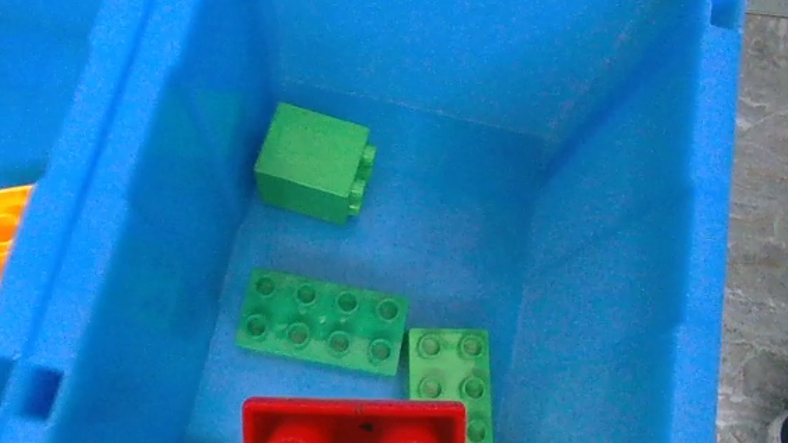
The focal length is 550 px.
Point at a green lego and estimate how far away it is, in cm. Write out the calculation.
Position in the image: (316, 160)
Edges: (261, 148), (367, 180)
Span in pixels = √((367 - 261)² + (180 - 148)²) = 111 px
True span ≈ 4.5 cm
Depth = focal length · true span / span in pixels = 550 · 4.5 / 111 = 22.3 cm
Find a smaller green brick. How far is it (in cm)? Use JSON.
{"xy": [449, 359], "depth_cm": 21.1}
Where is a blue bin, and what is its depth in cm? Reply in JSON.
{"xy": [545, 108], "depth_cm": 23.3}
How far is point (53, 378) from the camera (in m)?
0.12
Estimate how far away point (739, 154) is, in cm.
26.3
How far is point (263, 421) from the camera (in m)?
0.08
